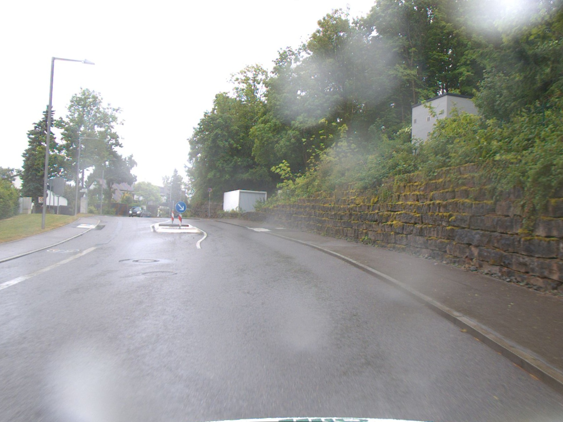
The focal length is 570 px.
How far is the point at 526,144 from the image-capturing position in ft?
41.5

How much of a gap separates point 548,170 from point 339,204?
59.4 ft

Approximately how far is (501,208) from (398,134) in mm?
31789

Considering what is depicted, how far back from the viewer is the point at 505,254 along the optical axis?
12.5m

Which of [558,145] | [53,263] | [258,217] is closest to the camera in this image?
[558,145]

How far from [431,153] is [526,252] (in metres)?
9.41

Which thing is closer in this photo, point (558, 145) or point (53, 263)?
point (558, 145)

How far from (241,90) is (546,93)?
67.7 m

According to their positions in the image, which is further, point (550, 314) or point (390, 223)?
point (390, 223)

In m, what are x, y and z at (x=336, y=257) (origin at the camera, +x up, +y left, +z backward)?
(-1.42, -1.76, -18.03)

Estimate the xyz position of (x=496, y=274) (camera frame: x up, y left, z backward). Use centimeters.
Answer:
(-134, -477, -1252)

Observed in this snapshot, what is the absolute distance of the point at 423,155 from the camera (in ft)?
73.1

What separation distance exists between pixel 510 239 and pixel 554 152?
6.74ft

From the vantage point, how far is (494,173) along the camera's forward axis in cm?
1410

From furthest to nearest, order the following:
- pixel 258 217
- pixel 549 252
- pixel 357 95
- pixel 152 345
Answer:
pixel 357 95 > pixel 258 217 > pixel 549 252 > pixel 152 345

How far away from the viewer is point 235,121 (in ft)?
218

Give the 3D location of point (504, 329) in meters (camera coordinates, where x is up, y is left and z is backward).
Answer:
(-1.39, -2.74, -6.94)

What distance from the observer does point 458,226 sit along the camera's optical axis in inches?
613

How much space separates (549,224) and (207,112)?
5774 cm

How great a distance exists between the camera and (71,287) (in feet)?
35.6

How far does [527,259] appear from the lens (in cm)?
1129

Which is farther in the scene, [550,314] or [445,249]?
[445,249]

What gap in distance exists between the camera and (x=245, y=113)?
2605 inches
